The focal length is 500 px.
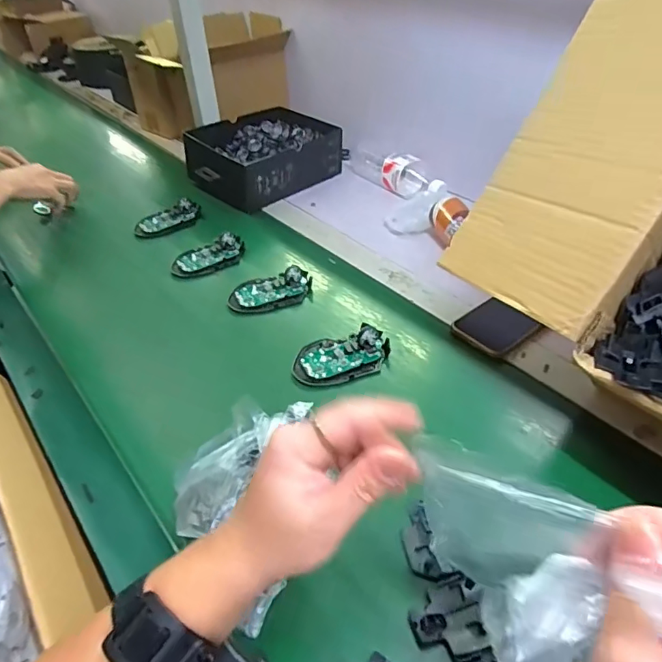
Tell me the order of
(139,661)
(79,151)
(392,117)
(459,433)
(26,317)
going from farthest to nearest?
(79,151) → (392,117) → (26,317) → (459,433) → (139,661)

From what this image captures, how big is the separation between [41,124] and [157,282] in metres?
1.416

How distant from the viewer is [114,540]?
449 millimetres

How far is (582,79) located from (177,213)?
625mm

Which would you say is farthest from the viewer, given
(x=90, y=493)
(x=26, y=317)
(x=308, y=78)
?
(x=308, y=78)

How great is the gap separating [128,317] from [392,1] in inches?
25.77

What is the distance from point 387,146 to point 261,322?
1.588 feet

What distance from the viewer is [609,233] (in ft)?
1.328

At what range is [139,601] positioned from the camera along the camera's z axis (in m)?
0.279

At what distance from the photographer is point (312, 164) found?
35.74 inches

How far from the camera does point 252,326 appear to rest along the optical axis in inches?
25.61

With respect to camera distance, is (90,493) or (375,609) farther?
(90,493)

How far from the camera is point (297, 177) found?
0.898 m

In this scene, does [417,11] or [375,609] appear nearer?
[375,609]

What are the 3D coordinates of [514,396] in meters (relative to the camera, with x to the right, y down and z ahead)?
(0.205, 0.073, 0.562)

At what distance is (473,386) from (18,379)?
0.518 m

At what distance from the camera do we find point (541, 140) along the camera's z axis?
0.468 m

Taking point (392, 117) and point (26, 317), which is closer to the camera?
point (26, 317)

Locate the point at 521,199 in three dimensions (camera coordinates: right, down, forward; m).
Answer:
(0.177, -0.123, 0.470)

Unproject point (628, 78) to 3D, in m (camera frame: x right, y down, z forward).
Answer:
(0.250, -0.211, 0.422)

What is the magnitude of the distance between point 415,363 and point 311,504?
1.091 feet

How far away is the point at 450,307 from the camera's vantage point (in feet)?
2.111

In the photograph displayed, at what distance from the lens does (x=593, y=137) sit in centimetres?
43.5
